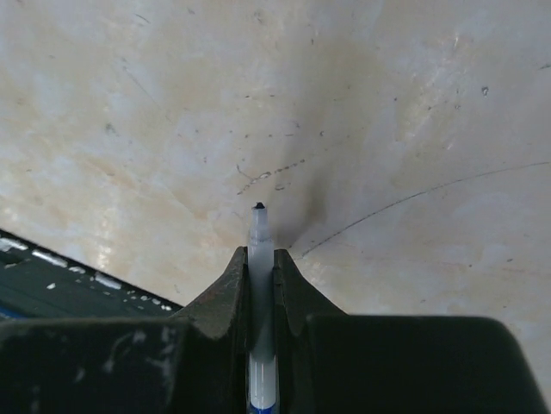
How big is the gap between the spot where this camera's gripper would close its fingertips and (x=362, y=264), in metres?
0.043

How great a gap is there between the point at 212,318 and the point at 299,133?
7.6 centimetres

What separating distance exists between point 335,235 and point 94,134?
11.1 cm

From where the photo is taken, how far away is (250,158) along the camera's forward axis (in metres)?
0.134

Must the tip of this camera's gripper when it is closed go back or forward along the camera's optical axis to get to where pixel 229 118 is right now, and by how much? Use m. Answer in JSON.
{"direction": "back", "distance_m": 0.022}

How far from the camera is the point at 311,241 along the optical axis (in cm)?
14.9

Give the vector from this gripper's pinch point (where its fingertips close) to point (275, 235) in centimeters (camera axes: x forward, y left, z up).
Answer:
(0.2, -0.4, 0.9)

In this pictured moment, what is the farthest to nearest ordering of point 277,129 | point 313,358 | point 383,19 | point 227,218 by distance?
point 227,218 → point 277,129 → point 383,19 → point 313,358

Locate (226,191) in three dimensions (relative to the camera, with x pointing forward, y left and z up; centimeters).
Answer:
(14.4, 2.1, 0.8)

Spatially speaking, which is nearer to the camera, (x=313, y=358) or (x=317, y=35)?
(x=313, y=358)

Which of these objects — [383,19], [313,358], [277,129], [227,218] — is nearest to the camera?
[313,358]

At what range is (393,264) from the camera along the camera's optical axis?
148 mm

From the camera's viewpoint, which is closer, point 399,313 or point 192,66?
point 192,66

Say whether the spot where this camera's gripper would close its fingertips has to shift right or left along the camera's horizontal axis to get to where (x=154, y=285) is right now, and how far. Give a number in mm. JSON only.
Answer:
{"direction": "left", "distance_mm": 61}

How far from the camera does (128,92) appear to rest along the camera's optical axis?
0.129 meters

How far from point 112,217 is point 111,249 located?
0.021 m

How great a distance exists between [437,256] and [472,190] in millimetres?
32

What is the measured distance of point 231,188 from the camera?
0.467ft

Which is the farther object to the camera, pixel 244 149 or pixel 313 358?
pixel 244 149

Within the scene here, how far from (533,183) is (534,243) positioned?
0.027 metres

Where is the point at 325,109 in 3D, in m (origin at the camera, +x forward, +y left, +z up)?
(0.119, -0.018, 0.035)

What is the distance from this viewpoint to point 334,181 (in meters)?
0.133

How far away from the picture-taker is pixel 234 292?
95 millimetres

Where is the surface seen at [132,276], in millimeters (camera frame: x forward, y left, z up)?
(181, 77, -36)

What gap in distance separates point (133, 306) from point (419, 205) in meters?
0.160

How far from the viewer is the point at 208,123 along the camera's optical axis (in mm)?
129

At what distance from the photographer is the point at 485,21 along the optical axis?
99 millimetres
